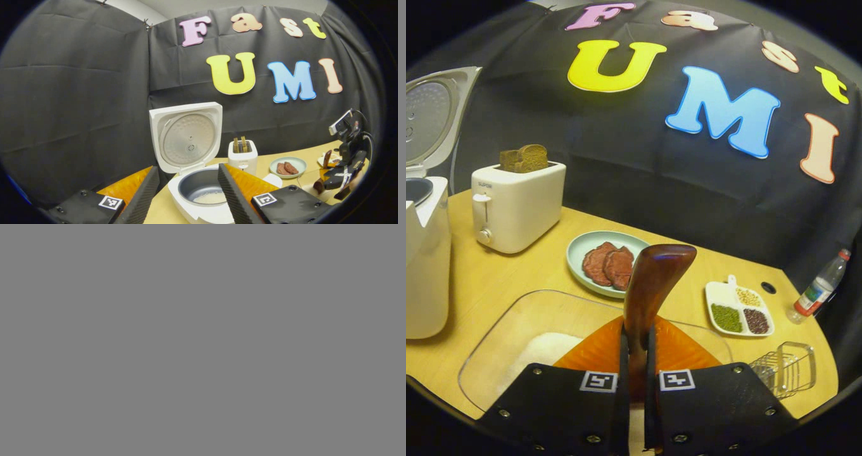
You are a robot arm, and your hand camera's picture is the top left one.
* **farther of the toaster at <243, 156> and the open cooker at <202, 207>:** the toaster
* **depth reading for the surface at <161, 62>:** 107.3 centimeters
* **the toaster at <243, 156> distance from the plate at <287, 167>:** 29.4 centimeters
* **lens-to-plate at <287, 167> distance:** 51.7 centimeters
* **spatial distance the surface at <292, 104> to the open cooker at <202, 207>:** 85.8 centimeters
* **more remote of the surface at <292, 104> and the surface at <182, 184>:** the surface at <292, 104>
